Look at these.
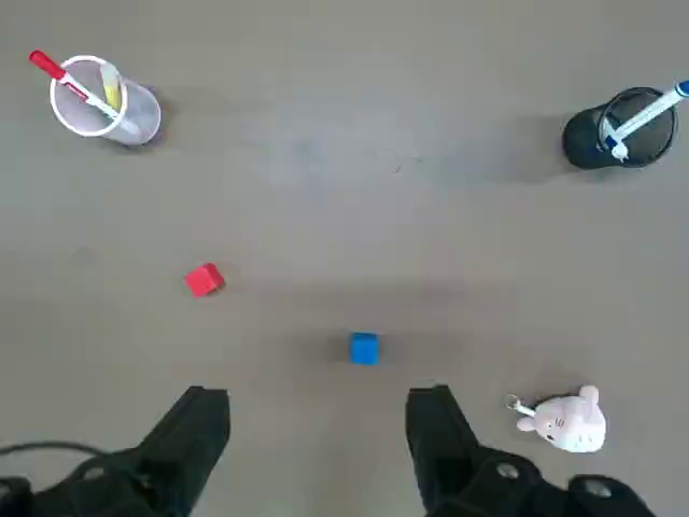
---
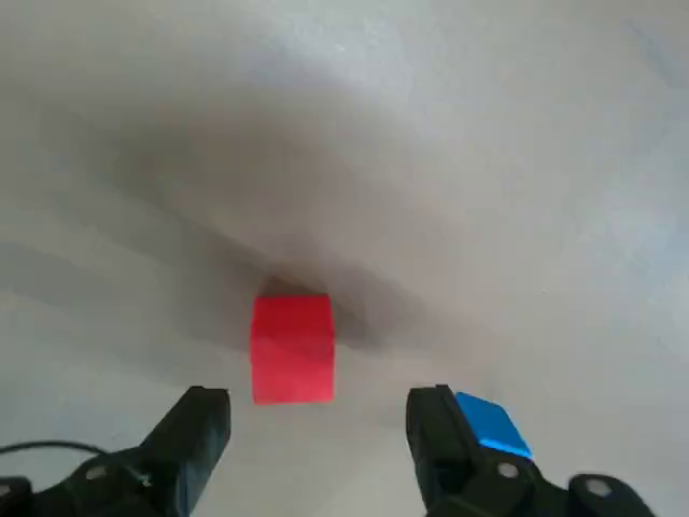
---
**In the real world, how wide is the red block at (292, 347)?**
around 0.034 m

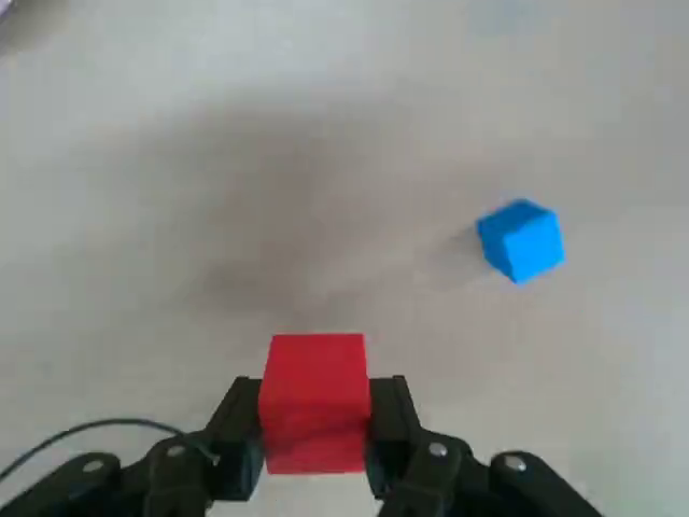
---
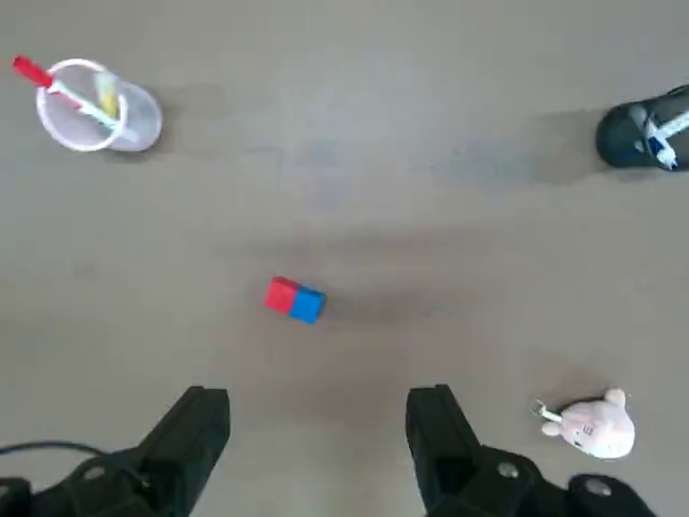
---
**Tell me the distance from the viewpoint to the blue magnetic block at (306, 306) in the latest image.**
around 0.540 m

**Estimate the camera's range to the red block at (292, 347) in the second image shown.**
around 0.168 m

